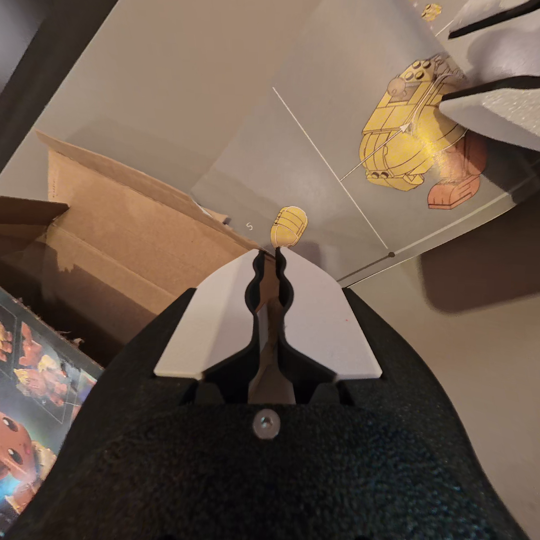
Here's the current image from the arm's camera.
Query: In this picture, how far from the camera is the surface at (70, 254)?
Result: 227 mm.
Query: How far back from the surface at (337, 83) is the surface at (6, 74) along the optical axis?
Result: 108 mm.
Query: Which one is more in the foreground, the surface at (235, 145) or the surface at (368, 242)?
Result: The surface at (368, 242).
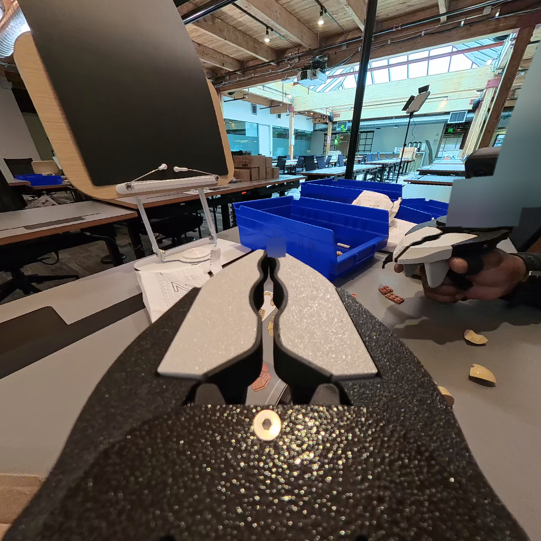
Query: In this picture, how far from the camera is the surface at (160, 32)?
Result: 454 mm.
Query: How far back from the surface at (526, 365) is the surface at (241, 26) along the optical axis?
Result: 4398 mm.
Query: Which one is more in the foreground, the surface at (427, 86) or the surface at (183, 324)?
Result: The surface at (183, 324).
